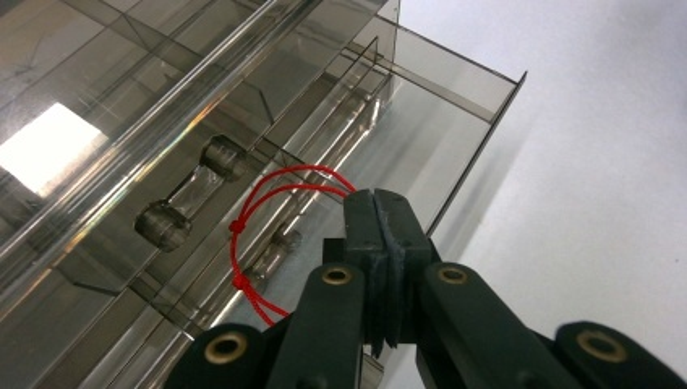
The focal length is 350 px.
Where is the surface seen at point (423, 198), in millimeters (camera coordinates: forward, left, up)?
(189, -43, -2)

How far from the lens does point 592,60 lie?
22.1 centimetres

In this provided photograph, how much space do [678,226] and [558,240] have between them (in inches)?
2.39

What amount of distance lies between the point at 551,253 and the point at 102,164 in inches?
7.37

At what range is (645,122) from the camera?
0.659 feet

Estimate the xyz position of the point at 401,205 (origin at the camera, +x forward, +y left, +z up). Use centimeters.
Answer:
(9.7, -1.6, -0.3)

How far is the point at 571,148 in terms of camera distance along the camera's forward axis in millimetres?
196

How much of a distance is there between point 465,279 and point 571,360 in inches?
0.83

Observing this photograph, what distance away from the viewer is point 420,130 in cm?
20.6

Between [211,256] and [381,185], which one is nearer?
[211,256]

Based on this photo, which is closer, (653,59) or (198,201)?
(198,201)

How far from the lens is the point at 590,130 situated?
20.0 cm

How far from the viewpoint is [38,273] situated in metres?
0.08

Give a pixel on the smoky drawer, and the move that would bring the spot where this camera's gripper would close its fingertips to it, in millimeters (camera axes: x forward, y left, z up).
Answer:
(422, 106), offset (100, -38, 61)

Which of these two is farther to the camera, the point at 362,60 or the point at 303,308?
the point at 362,60

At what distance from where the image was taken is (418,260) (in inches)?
3.08

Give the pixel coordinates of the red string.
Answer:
(237, 227)

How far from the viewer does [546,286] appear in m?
0.17

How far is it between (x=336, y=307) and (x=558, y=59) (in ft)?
0.78
